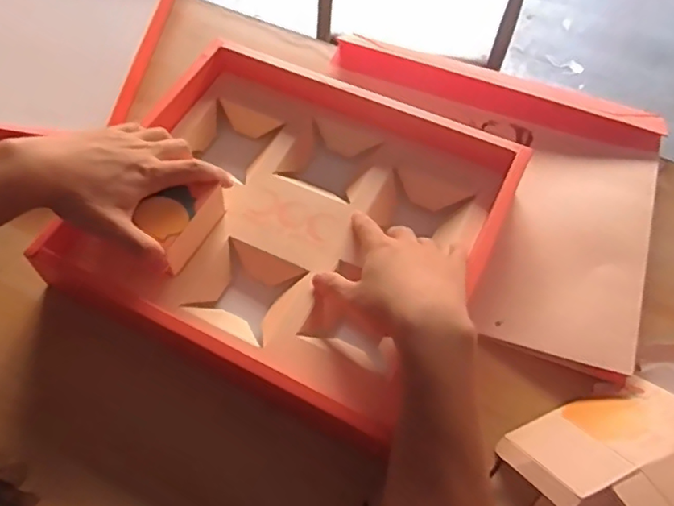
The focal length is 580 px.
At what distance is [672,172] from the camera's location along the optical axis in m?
0.649

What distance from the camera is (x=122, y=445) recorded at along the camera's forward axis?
17.97 inches

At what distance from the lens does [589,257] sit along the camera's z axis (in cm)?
57.3

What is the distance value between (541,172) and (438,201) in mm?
127

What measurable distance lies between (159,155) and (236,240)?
10.6cm

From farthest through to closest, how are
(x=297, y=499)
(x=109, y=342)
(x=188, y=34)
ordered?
(x=188, y=34) > (x=109, y=342) > (x=297, y=499)

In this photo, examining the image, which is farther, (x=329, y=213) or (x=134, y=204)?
(x=329, y=213)

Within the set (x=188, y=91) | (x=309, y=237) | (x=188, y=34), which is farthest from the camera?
(x=188, y=34)

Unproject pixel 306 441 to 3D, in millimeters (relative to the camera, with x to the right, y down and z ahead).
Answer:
(-24, 146, 452)

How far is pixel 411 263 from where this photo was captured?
451 millimetres

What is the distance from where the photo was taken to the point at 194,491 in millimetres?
443

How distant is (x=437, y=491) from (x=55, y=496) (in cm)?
29.6

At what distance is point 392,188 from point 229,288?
19.2cm

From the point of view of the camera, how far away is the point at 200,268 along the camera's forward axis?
0.535 m

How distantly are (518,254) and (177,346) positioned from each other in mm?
328

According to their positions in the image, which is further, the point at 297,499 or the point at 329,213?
the point at 329,213

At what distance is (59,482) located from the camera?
1.460ft

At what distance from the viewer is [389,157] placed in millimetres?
610

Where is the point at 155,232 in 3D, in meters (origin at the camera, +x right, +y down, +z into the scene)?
(-0.156, -0.018, 0.491)

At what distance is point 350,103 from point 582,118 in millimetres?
264

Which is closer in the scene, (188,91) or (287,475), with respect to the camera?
(287,475)

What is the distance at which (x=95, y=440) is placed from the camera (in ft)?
1.500

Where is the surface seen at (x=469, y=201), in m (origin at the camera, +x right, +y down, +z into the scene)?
(0.128, -0.050, 0.580)
